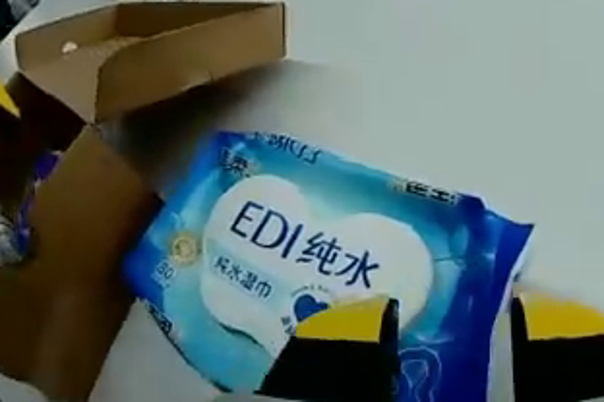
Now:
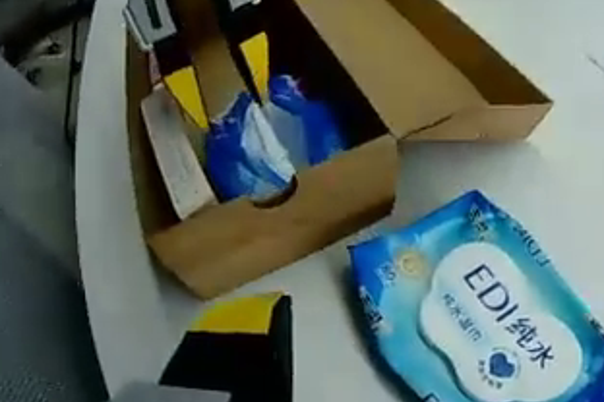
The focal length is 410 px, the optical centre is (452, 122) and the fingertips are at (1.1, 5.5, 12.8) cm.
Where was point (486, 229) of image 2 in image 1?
[246, 163]
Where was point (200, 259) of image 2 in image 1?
[28, 358]
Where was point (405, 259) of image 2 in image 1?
[177, 246]
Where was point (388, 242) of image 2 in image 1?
[150, 239]
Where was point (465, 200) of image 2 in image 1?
[214, 147]
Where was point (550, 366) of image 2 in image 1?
[379, 278]
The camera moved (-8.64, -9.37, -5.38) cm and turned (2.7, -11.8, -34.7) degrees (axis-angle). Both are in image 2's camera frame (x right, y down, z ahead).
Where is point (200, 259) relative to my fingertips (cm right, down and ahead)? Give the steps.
In image 1: (28, 358)
Lens distortion: too large to triangulate
Depth ≈ 19.0 cm
Right of the camera ≈ -14.3 cm
Down from the camera ≈ 7.8 cm
From the fingertips = (right, down, depth) - fingertips = (-14.3, 7.8, 19.0) - (1.1, 5.5, 12.8) = (-15.4, 2.3, 6.2) cm
Would the fingertips close on that exact spot? no
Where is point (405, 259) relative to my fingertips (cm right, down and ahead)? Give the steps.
In image 1: (177, 246)
Lens distortion: too large to triangulate
Depth ≈ 23.9 cm
Right of the camera ≈ -2.9 cm
Down from the camera ≈ 8.4 cm
From the fingertips = (right, down, depth) - fingertips = (-2.9, 8.4, 23.9) - (1.1, 5.5, 12.8) = (-4.0, 2.9, 11.1) cm
Would the fingertips close on that exact spot? no
